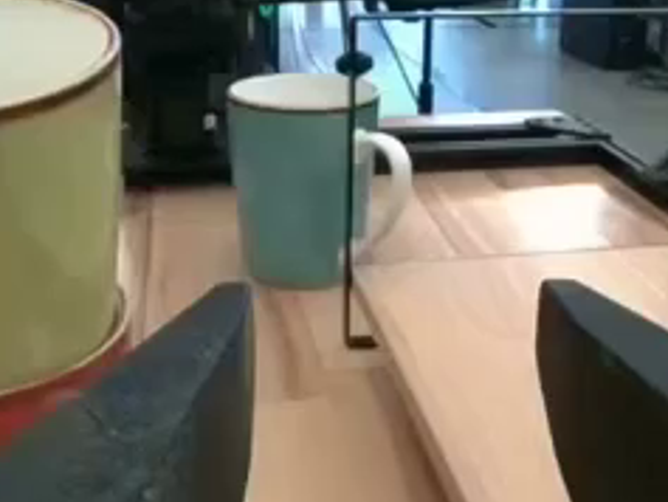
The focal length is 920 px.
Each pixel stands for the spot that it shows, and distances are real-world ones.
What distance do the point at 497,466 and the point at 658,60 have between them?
5021 millimetres

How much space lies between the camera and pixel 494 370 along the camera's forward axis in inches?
15.84

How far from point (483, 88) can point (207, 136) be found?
3.803m

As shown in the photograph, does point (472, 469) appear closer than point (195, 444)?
No

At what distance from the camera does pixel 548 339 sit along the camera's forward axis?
109 millimetres

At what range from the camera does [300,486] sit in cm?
40.1

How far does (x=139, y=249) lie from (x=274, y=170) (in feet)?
0.460

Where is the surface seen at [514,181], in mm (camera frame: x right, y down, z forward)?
(149, -58, 766)

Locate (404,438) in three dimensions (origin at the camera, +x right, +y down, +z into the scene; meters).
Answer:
(0.032, 0.085, 0.433)

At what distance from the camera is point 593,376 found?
0.094 meters

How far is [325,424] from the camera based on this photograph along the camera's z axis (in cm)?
44.3

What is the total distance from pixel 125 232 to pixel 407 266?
0.808ft

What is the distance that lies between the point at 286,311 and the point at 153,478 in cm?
48.5

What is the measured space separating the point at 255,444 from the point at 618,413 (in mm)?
353

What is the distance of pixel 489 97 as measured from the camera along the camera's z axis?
4311 millimetres

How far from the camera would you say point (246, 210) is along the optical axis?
22.65 inches

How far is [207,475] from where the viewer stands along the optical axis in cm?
8.1

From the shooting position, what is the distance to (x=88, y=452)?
0.068m

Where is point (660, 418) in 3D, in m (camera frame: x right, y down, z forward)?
(0.028, 0.014, 0.080)

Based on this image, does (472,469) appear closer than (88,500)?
No
